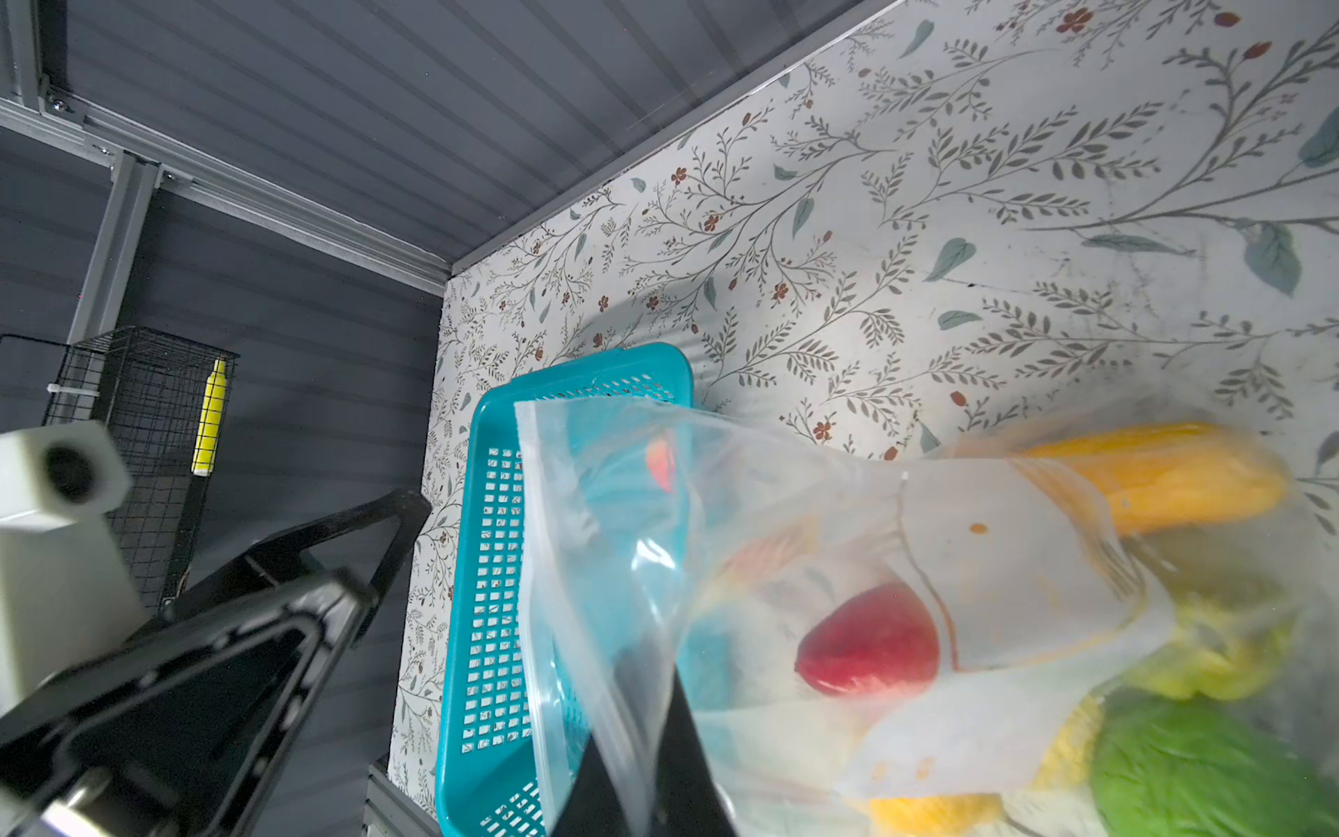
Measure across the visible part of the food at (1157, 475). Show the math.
Real size ~ 4.6 cm
Endpoints: (1151, 426), (1165, 528)
Size in the image = sqrt((1165 - 1151)**2 + (528 - 426)**2) = 103 px
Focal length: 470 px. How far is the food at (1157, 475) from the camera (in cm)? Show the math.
Depth = focal length * real size / size in the image = 470 * 4.6 / 103 = 21.0 cm
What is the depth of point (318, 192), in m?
0.669
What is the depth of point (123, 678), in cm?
11.7
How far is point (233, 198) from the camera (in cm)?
62.7
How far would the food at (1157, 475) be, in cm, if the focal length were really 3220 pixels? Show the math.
Depth = focal length * real size / size in the image = 3220 * 4.6 / 103 = 143.8 cm
